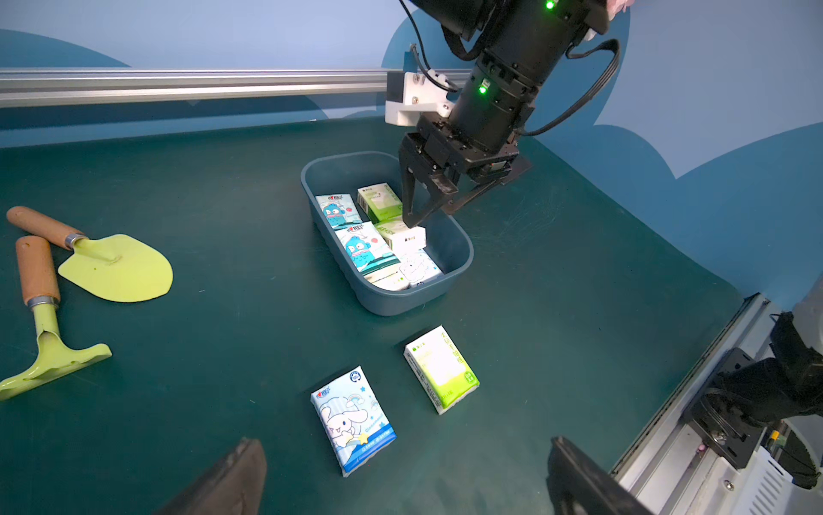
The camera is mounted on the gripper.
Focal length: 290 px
The gripper is lined up with the grey-blue storage box @ 338,174 once it moves 101 mm to the left and 21 mm up.
Taken left-right from the claw, the blue cartoon pack @ 352,417 is located 47 mm to the left.
